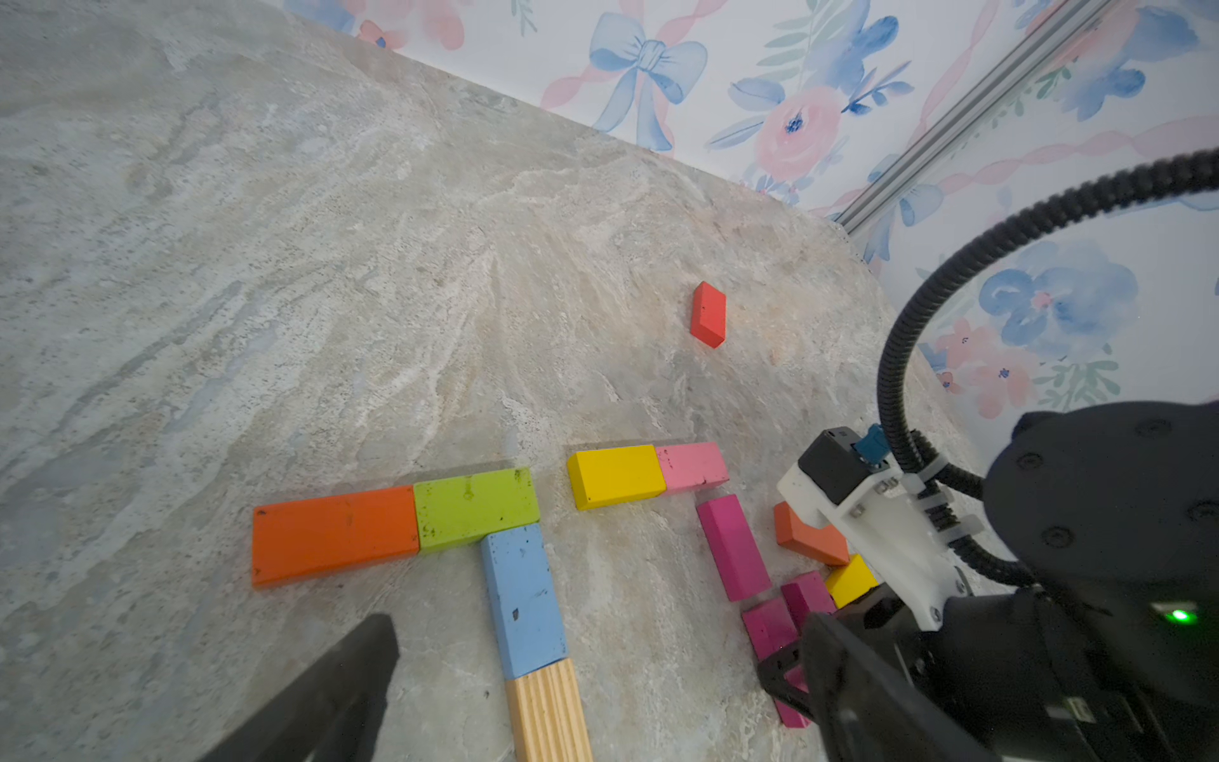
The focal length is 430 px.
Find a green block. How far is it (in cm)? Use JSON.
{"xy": [475, 507], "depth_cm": 20.8}
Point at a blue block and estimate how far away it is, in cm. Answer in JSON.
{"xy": [524, 601], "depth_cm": 19.9}
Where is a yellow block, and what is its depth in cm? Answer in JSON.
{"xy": [616, 475], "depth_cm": 25.5}
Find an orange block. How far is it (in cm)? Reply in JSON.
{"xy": [336, 534], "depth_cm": 17.7}
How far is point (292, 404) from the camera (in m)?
0.205
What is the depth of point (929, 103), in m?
0.604
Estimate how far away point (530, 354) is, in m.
0.285
